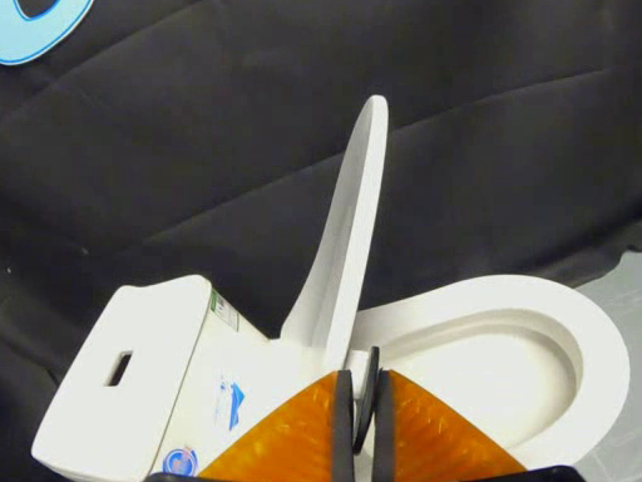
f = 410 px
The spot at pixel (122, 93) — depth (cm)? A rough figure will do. 62 cm.
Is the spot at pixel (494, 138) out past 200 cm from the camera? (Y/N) N.
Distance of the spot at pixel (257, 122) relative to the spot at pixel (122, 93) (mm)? 257 mm.
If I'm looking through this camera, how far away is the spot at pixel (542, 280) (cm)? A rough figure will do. 54 cm.
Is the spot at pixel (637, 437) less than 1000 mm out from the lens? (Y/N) Y.
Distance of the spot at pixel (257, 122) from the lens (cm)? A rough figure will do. 67 cm.
